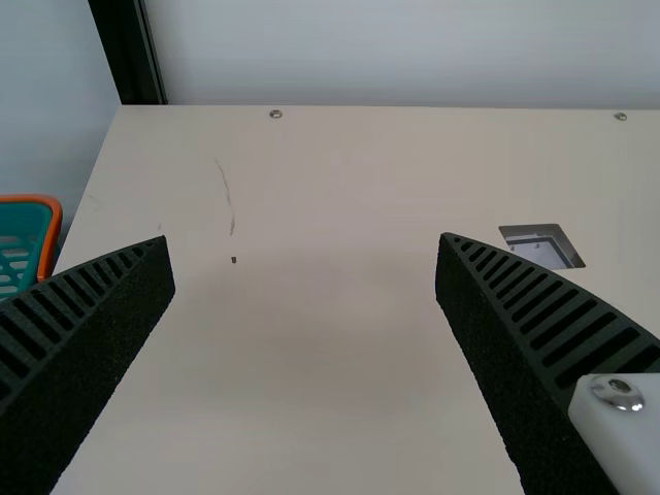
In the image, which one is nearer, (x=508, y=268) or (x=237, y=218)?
(x=508, y=268)

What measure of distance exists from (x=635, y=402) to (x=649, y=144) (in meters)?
0.549

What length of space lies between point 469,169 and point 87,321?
39.2 centimetres

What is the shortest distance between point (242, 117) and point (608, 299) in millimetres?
387

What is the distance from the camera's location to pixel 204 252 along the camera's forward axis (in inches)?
12.34

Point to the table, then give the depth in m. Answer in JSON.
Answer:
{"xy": [309, 339], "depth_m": 0.273}

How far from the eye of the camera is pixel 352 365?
26.3 cm

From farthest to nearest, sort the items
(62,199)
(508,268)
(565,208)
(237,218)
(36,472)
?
(62,199) → (565,208) → (237,218) → (508,268) → (36,472)

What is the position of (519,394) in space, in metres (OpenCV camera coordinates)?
(0.036, 0.029, 0.076)

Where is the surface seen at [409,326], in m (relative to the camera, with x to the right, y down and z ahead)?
(0.057, 0.061, 0.286)

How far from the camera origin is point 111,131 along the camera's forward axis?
406mm

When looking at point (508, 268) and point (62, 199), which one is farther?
point (62, 199)

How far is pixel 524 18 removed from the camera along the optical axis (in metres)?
0.465

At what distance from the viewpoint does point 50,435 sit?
0.073 meters

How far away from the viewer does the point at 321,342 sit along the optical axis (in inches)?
10.70

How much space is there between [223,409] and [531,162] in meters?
0.386

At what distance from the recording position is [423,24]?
0.457 meters

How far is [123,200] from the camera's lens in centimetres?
34.3
